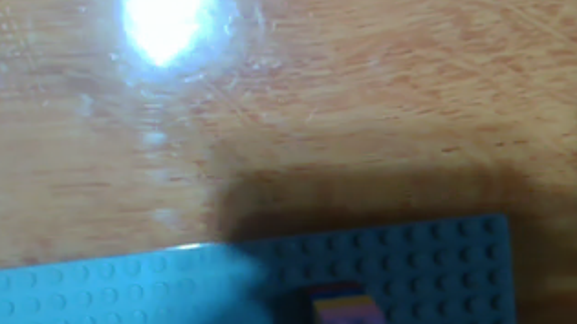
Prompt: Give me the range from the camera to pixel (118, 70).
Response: About 24.7 cm

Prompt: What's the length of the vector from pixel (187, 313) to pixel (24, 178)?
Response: About 6.5 cm

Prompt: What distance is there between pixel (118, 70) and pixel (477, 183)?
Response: About 11.5 cm

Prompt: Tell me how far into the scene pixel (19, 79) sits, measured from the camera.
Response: About 24.4 cm

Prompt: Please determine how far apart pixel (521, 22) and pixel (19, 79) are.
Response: About 15.2 cm

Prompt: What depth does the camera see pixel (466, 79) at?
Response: About 25.8 cm

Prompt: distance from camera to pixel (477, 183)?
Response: About 26.1 cm

